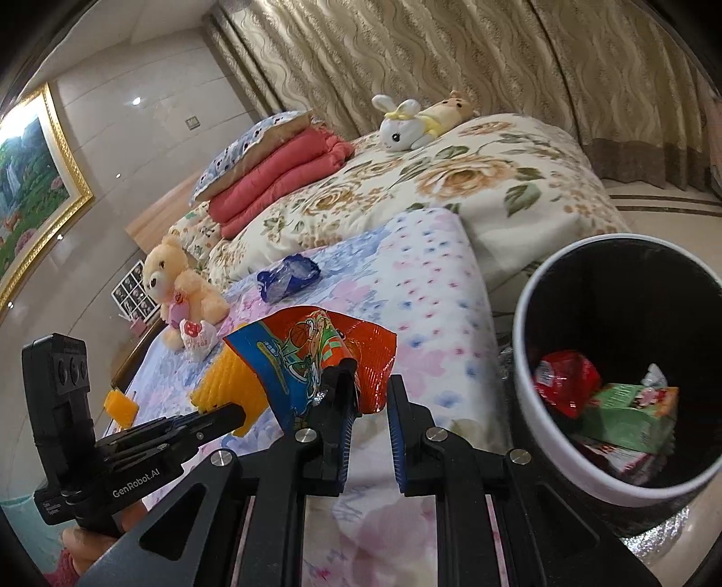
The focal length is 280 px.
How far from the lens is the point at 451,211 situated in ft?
1.302

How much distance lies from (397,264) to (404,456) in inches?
11.07

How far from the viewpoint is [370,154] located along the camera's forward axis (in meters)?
0.803

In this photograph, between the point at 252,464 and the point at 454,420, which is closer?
the point at 252,464

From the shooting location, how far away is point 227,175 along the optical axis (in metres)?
0.862

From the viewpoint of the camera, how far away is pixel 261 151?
2.695 feet

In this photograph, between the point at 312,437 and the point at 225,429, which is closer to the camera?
the point at 312,437

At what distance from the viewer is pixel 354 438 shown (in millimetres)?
190

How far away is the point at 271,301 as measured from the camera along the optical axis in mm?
416

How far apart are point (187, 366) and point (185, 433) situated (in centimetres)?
37.1

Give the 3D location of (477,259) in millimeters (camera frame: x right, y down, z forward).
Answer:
(167, -76, 392)

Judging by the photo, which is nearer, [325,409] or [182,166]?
[325,409]

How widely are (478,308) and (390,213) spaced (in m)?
0.295

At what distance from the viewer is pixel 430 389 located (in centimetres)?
19.2

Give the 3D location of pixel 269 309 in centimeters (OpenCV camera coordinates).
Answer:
(-15.2, -0.1, 41.8)

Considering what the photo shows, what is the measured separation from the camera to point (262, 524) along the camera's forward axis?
0.045 meters

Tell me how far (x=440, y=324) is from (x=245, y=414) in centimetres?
17.1

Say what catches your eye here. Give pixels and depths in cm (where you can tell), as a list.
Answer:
- red wrapper (563, 384): 18.0 cm
- green carton (632, 415)
- orange snack wrapper (312, 352): 12.1 cm
- trash bin (523, 316): 15.5 cm
